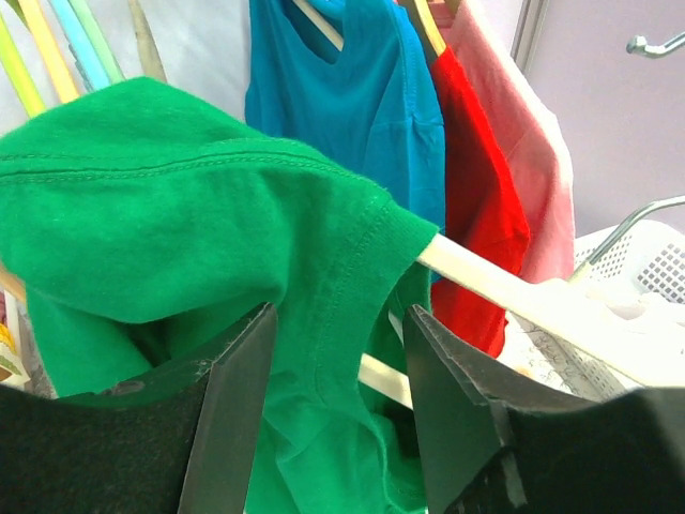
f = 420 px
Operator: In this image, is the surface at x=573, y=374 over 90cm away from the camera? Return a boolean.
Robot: False
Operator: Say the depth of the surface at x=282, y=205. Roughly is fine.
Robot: I'd estimate 13cm.
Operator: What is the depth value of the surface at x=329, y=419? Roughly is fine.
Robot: 19cm or so.
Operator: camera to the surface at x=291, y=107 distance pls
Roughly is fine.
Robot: Looks like 58cm.
